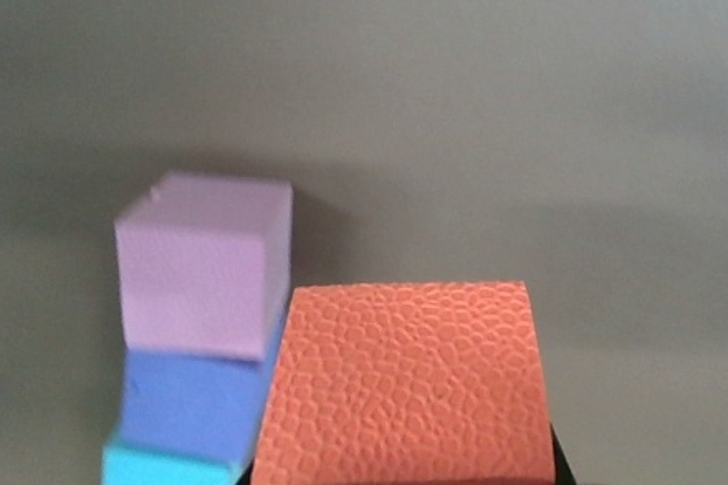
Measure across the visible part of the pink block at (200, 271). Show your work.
True size ≈ 8.4 cm
Endpoints: (194, 353), (208, 177)
Size in pixels = √((208 - 194)² + (353 - 177)²) = 177 px
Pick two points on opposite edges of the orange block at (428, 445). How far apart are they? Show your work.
True size ≈ 5.5 cm
Endpoints: (258, 445), (551, 445)
Size in pixels = 551 - 258 = 293 px
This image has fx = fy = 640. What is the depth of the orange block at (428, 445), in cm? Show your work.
Depth = focal length × true size / size in pixels = 640 × 5.5 / 293 = 12.0 cm
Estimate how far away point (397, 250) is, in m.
0.335
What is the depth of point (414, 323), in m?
0.144
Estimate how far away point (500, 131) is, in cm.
31.1
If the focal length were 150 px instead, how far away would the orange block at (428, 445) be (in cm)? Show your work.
Depth = focal length × true size / size in pixels = 150 × 5.5 / 293 = 2.8 cm
